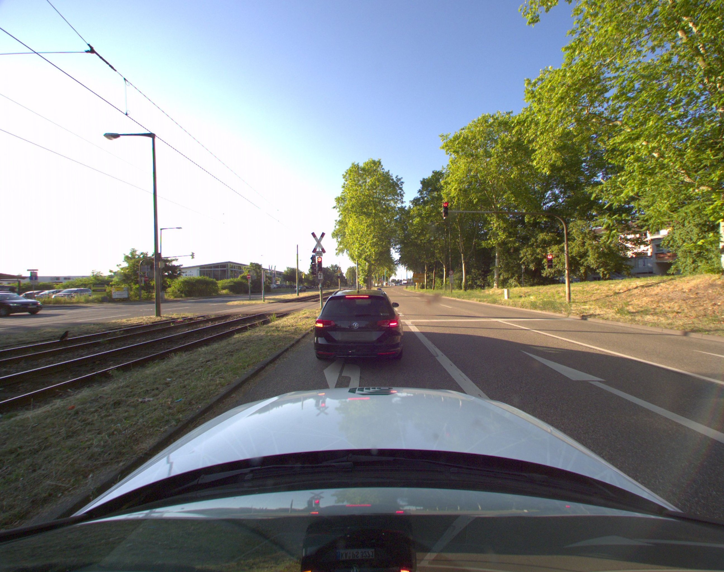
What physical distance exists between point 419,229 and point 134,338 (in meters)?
44.0

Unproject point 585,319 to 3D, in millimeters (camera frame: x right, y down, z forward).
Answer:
(9342, 1474, 11569)

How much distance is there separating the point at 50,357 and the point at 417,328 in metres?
10.2

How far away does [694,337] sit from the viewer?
757 cm

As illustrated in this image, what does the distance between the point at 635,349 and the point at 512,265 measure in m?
37.3

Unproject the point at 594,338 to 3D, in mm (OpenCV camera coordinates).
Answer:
(6295, 1482, 7504)

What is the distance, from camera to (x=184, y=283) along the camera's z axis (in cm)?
4635

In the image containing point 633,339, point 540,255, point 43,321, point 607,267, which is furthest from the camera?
point 540,255

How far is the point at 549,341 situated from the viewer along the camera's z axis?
7.19 metres

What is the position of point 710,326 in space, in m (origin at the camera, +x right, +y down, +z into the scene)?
(10.23, 1.24, 8.06)

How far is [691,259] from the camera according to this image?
16.9 metres

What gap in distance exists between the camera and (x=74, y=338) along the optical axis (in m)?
9.42

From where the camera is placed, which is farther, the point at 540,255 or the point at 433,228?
the point at 433,228

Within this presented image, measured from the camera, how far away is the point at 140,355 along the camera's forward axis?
6.90 meters

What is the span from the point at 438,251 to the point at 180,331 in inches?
1954

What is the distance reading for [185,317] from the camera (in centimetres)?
1536

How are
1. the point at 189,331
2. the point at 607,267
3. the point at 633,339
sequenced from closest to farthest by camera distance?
the point at 633,339 < the point at 189,331 < the point at 607,267

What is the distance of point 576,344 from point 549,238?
24646 mm

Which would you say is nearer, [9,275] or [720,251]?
[720,251]

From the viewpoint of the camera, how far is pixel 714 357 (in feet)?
17.8

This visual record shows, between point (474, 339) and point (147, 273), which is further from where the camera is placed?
point (147, 273)

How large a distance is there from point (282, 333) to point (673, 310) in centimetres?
1435

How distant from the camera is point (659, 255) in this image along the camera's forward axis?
40.4 m
